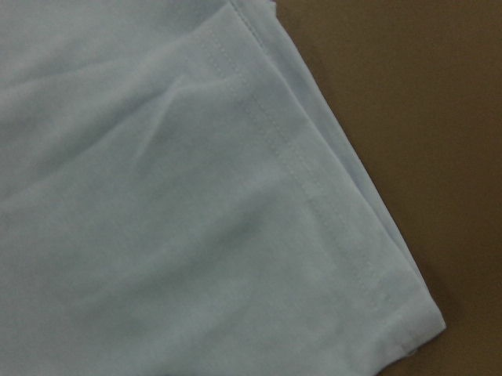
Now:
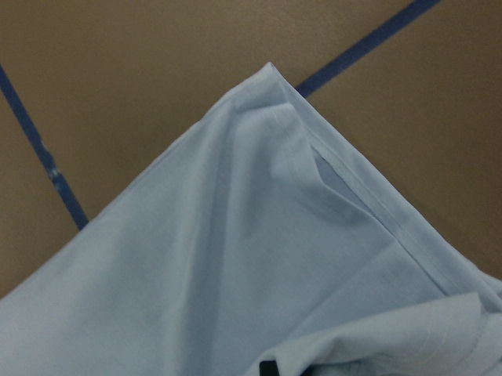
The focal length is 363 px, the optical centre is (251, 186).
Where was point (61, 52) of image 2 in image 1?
out of view
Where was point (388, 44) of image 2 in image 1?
out of view
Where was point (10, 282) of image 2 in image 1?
out of view
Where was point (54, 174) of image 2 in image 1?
out of view
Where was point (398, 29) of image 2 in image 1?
out of view
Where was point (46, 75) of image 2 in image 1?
out of view
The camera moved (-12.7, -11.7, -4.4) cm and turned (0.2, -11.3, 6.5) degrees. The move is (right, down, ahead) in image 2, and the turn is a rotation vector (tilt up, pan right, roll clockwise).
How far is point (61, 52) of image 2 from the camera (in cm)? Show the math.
In image 1: out of view, so can't triangulate
Depth ≈ 27.5 cm
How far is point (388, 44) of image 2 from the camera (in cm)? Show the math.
In image 1: out of view, so can't triangulate
Depth ≈ 22.5 cm
